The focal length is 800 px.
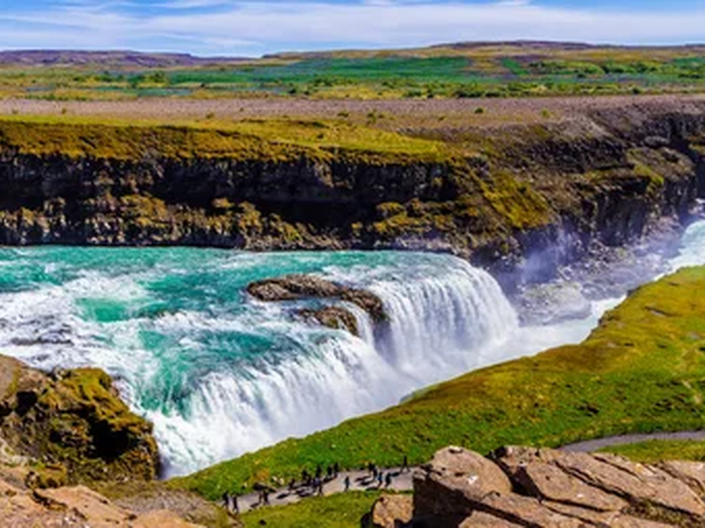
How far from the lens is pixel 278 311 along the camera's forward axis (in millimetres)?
69210

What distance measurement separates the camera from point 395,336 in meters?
71.5

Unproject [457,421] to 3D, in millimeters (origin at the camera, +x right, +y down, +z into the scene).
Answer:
(7344, 11041, 55534)

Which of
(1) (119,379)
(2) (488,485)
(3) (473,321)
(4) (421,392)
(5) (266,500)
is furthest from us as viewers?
(3) (473,321)

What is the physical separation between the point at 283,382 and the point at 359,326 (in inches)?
490

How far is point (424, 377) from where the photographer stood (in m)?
70.2

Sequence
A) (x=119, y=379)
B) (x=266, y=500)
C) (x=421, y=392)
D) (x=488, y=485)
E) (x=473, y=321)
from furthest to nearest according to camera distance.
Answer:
1. (x=473, y=321)
2. (x=421, y=392)
3. (x=119, y=379)
4. (x=266, y=500)
5. (x=488, y=485)

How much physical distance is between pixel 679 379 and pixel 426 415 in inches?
877

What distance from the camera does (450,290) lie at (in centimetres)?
7746

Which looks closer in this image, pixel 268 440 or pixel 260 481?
pixel 260 481

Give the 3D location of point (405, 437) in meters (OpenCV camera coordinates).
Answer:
(3.55, 11.62, 53.13)

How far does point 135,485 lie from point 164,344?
23004mm

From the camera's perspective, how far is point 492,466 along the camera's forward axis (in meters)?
24.9

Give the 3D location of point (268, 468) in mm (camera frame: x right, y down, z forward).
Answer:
(-4957, 12218, 47945)

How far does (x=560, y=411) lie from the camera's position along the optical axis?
190 ft

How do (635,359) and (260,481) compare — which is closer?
(260,481)

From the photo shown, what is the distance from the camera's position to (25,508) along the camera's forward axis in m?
23.3

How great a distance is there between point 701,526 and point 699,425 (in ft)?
122

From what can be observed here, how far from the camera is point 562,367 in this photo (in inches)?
2592

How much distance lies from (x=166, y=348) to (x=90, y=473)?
48.3ft

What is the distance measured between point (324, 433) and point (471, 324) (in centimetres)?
2869

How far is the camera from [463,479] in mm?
23905

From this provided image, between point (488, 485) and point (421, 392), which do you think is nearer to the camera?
point (488, 485)
